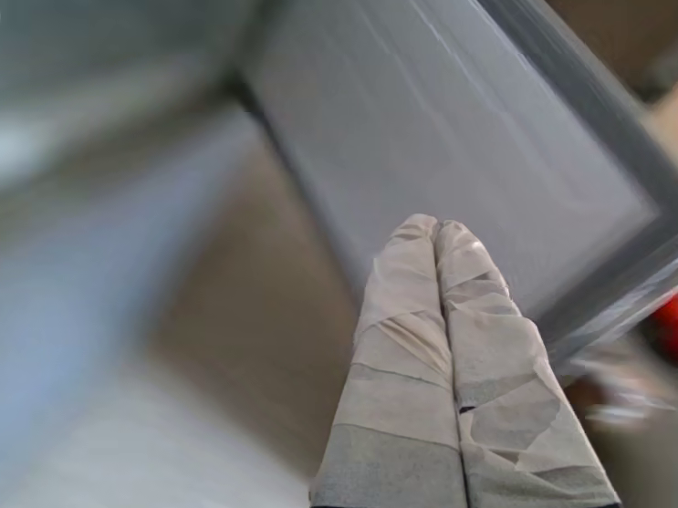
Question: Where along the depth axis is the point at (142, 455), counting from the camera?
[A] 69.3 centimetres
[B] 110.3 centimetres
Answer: B

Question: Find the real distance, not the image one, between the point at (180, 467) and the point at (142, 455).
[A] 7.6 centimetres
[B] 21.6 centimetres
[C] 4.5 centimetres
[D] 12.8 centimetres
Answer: A

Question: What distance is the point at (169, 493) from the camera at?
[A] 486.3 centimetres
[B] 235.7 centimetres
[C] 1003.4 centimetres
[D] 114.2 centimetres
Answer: D

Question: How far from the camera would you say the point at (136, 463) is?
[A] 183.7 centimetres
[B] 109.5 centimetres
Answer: B

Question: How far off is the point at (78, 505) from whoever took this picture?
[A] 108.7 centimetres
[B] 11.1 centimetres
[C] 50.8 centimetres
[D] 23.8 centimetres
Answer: A

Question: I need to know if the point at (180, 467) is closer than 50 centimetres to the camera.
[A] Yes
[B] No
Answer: B

